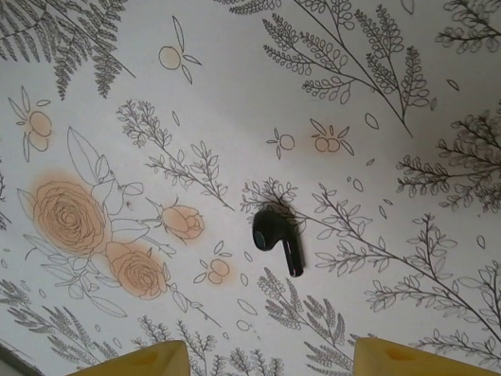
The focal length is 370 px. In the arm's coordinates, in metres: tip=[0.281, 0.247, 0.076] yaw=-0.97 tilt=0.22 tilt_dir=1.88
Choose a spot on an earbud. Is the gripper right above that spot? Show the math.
Earbud: pixel (271, 228)
Where the gripper would land: (300, 246)
Gap right in the image ~ -0.011 m
Gap up in the image ~ 0.011 m
Image right, in the arm's axes = (cos(yaw), sin(yaw)) = (cos(-0.97), sin(-0.97)) = (0.565, -0.825)
Image up, in the arm's axes = (-sin(yaw), cos(yaw)) = (0.825, 0.565)
Move = gap right * image right + gap up * image up = -0.011 * (0.565, -0.825) + 0.011 * (0.825, 0.565) = (0.003, 0.015) m
Target = tip + move = (0.281, 0.247) + (0.003, 0.015) = (0.284, 0.262) m
Distance to move = sqrt(0.003**2 + 0.015**2) = 0.015 m
Lined up (within 0.02 m)? 0.015 < 0.02, so yes
